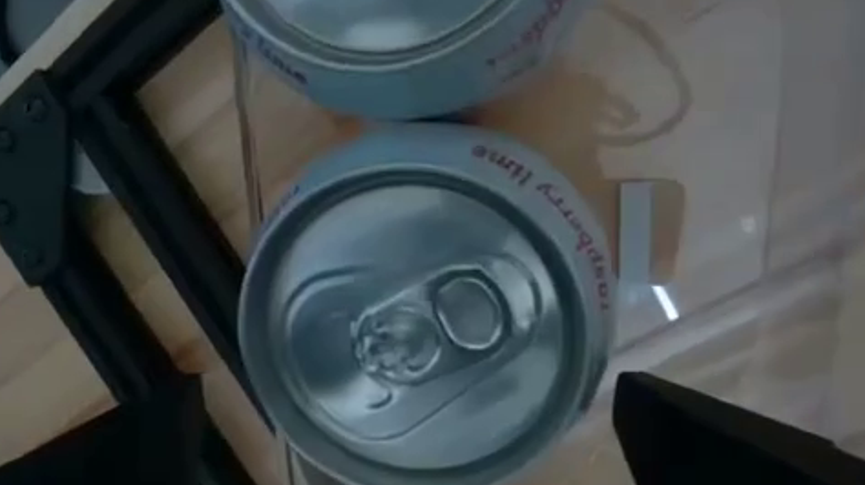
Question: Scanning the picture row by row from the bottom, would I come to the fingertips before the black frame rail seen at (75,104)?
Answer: Yes

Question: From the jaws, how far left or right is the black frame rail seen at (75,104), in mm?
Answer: Left by 116 mm

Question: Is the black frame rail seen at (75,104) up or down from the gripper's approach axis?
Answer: Up

